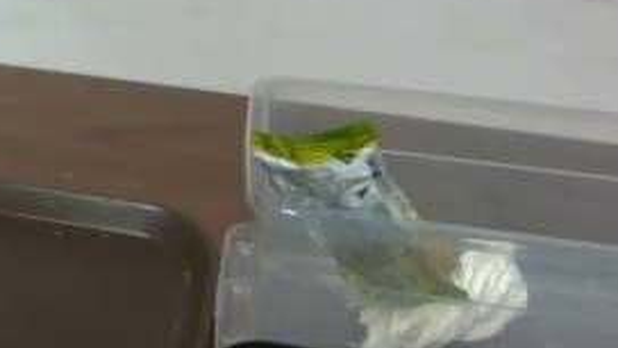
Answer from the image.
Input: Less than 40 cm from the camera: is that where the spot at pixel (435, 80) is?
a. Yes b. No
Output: b
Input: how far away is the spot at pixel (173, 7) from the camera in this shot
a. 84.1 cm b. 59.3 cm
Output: b
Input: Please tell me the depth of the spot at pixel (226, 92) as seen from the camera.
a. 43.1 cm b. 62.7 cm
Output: b
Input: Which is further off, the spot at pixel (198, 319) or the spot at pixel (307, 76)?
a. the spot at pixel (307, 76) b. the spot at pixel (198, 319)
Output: a
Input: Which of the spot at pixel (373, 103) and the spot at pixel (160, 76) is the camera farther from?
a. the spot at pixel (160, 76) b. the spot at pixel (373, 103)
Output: a
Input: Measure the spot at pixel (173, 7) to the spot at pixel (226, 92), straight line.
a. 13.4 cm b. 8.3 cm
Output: b
